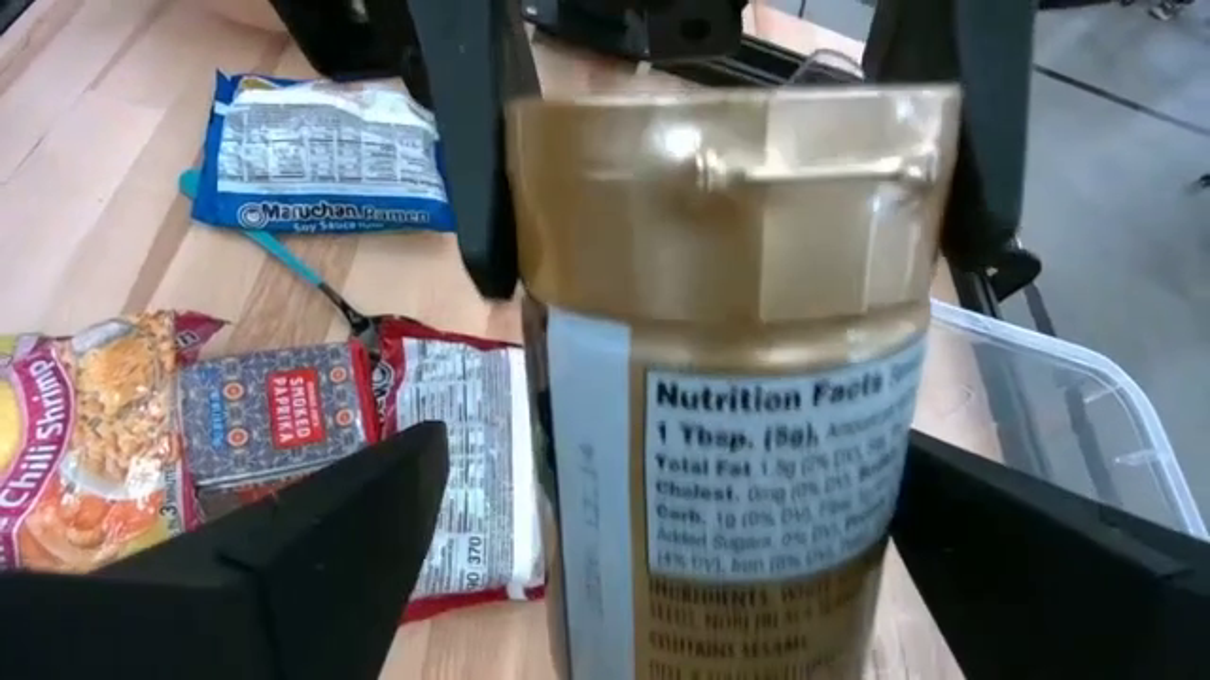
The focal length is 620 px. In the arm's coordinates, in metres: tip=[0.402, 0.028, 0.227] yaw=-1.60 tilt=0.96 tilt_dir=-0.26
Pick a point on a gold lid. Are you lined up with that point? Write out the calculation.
Gold lid: at (736, 170)
Where the gripper would land if lowered vertically: (665, 448)
Error right in the image ~ -0.017 m, after correcting for the viewing angle (in raw pixels, the point is right of the landing spot)
Error up in the image ~ 0.004 m
Image right, in the arm's axes = (cos(yaw), sin(yaw)) = (cos(-1.60), sin(-1.60)) = (-0.029, -1.000)
Image up, in the arm's axes = (-sin(yaw), cos(yaw)) = (1.000, -0.029)
Move = error right * image right + error up * image up = -0.017 * (-0.029, -1.000) + 0.004 * (1.000, -0.029) = (0.004, 0.017) m
New position = tip + move = (0.402, 0.028) + (0.004, 0.017) = (0.406, 0.045) m
Length of the move = sqrt(0.004**2 + 0.017**2) = 0.017 m
Lined up (within 0.02 m)? 0.017 < 0.02, so yes
